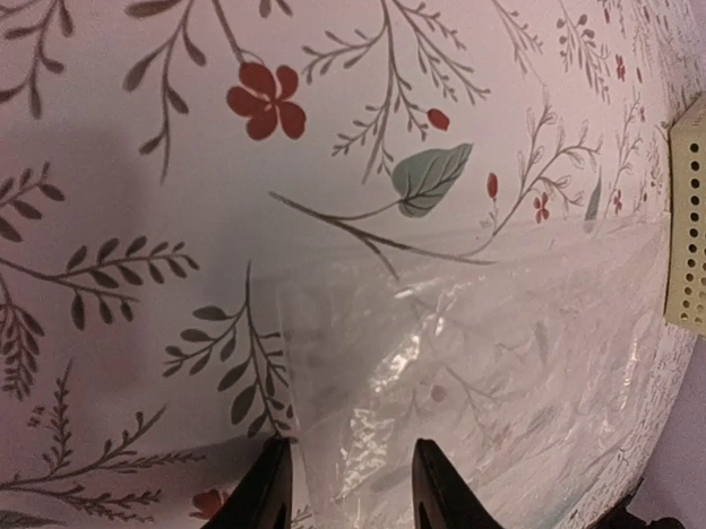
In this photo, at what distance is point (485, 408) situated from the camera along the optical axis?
0.143m

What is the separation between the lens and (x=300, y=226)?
87mm

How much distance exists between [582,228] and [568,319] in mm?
44

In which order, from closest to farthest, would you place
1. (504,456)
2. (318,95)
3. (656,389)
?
(318,95) < (504,456) < (656,389)

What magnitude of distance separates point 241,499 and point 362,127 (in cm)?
8.8

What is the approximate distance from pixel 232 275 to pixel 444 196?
0.063 metres

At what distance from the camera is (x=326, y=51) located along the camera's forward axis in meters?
0.082

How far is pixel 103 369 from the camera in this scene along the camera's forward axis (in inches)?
2.72

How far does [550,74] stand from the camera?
12.8cm

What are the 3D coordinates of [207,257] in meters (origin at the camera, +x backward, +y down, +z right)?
(-0.078, -0.002, -0.031)

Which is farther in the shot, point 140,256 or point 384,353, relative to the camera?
point 384,353

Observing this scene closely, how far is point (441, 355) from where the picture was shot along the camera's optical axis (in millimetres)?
121

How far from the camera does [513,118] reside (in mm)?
119

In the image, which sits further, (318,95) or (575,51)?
(575,51)

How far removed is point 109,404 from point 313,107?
82 millimetres

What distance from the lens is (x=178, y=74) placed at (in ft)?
0.218

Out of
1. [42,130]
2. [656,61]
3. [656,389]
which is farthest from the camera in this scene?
[656,389]

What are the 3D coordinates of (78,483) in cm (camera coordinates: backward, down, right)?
(-6.8, 5.4, -6.7)

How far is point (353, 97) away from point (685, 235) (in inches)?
12.94

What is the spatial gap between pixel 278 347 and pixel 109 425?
0.046m

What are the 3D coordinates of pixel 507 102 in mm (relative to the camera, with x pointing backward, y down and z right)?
(-116, -55, 53)

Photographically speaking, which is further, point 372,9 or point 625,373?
point 625,373

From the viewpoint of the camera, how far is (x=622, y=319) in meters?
0.218
